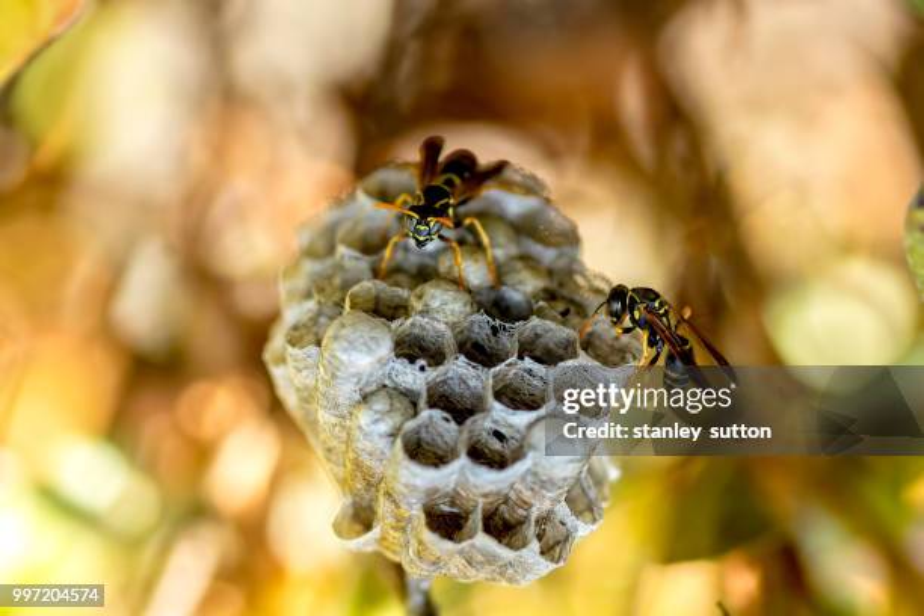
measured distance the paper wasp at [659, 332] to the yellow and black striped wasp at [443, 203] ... 2.5 centimeters.
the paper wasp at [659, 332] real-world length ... 1.5 centimeters.
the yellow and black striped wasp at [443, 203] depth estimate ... 11.4 centimeters.
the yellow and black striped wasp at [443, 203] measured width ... 1.6 centimeters.
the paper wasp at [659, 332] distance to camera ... 11.5 centimeters.
